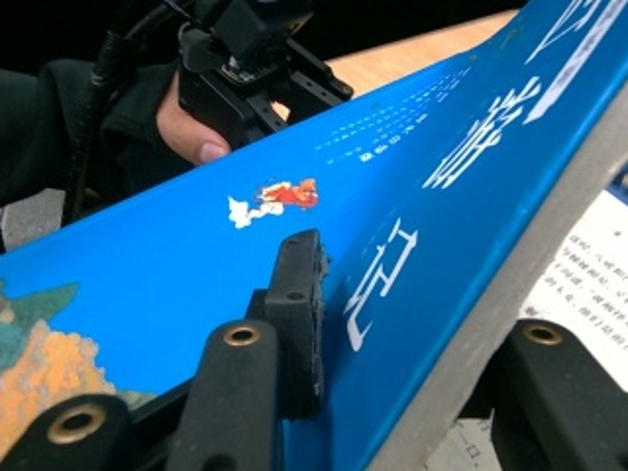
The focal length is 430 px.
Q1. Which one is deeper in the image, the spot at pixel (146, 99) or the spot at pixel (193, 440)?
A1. The spot at pixel (146, 99)

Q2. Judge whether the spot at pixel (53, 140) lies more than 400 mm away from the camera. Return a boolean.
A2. False

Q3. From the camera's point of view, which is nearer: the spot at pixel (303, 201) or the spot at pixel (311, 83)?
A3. The spot at pixel (303, 201)

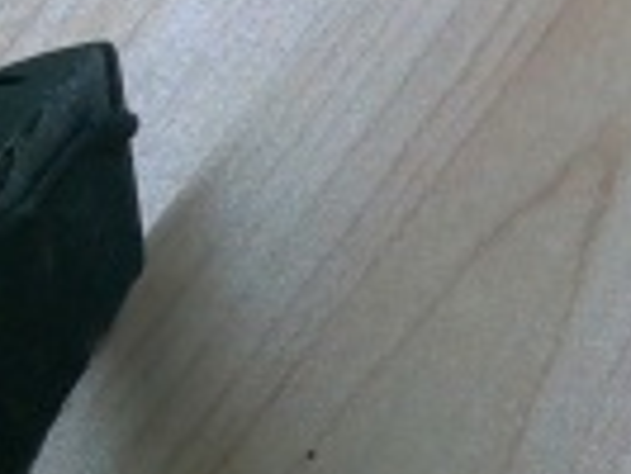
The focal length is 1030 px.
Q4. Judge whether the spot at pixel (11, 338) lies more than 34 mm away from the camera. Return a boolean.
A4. True

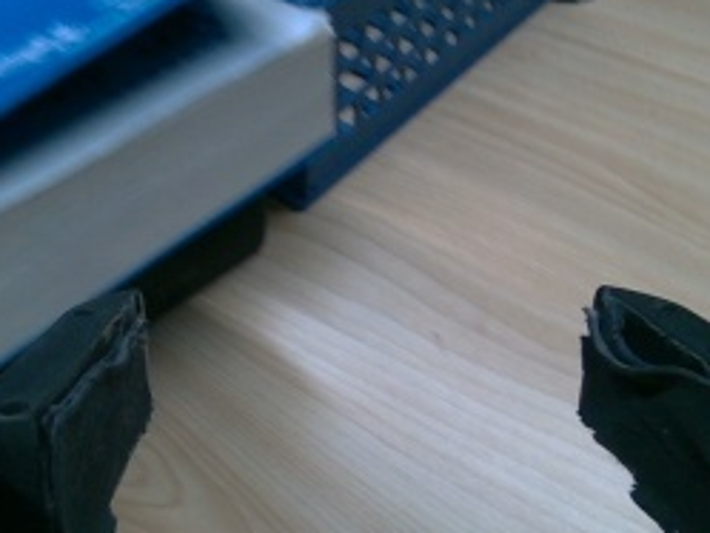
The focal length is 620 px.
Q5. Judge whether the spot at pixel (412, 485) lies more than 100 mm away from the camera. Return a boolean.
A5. True

